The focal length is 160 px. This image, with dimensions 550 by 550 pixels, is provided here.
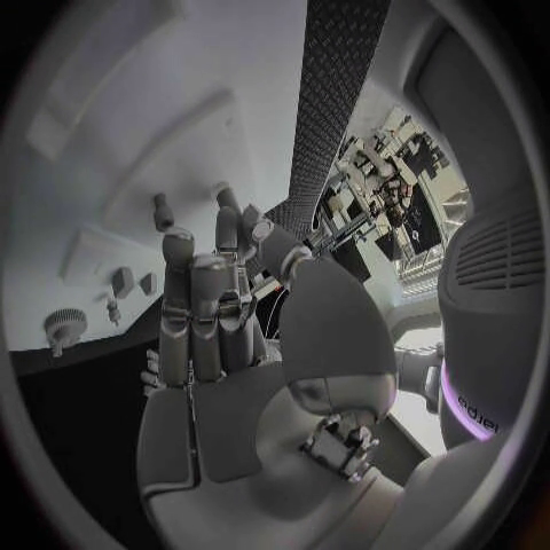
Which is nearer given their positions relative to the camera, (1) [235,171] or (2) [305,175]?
(1) [235,171]

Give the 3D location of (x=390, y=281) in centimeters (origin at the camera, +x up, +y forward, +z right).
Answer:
(-14.2, 304.4, 286.5)

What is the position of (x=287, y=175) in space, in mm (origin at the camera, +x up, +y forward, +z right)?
(99, 178, 20)

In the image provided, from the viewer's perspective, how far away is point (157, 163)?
0.070 m

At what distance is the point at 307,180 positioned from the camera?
0.222 meters

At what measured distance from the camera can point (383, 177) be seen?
185.6 cm

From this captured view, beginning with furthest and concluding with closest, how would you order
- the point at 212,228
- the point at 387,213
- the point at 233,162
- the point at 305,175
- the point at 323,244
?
the point at 387,213 → the point at 323,244 → the point at 305,175 → the point at 212,228 → the point at 233,162

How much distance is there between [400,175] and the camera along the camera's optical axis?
1.849m

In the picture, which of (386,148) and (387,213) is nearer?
(386,148)

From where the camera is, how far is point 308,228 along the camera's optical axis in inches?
19.67

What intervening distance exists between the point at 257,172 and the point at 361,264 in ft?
4.093

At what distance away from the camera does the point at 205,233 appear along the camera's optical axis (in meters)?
0.171

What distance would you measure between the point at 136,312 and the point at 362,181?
2.760 meters

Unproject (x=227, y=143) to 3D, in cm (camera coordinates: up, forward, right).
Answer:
(7.6, 9.4, -3.1)

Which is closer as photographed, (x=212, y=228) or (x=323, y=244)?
(x=212, y=228)

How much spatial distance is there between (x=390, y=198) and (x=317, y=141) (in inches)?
113.31

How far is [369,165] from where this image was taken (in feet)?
6.396

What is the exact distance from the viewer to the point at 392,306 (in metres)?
3.061

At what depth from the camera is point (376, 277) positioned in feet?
10.305

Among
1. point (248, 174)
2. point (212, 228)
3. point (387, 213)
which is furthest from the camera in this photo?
point (387, 213)

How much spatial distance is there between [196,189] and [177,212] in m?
0.024

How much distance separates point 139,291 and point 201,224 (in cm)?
12.5

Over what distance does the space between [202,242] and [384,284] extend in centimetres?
405.0
